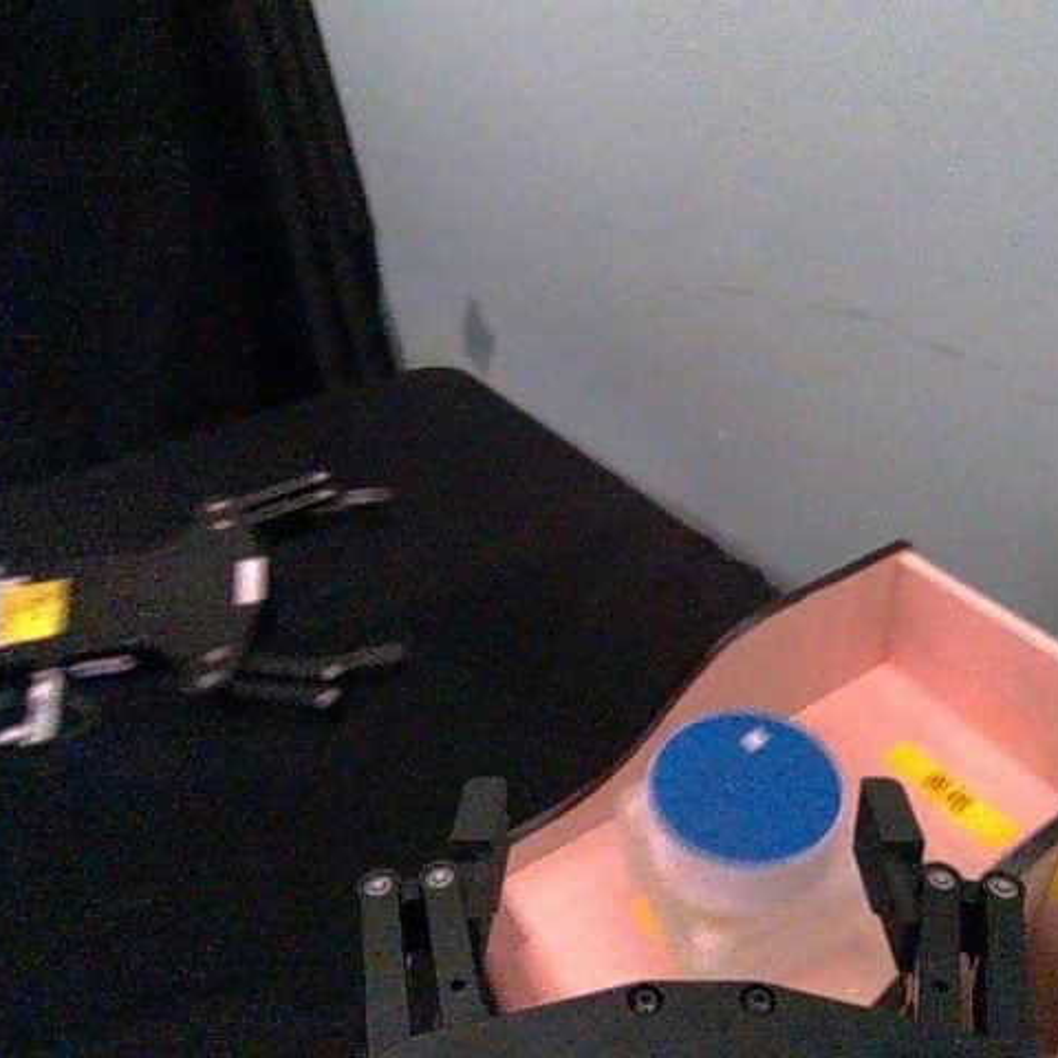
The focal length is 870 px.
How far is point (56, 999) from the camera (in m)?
0.34
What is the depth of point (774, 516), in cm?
51.7
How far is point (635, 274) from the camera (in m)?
0.54
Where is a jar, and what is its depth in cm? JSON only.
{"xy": [750, 847], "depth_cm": 21.6}
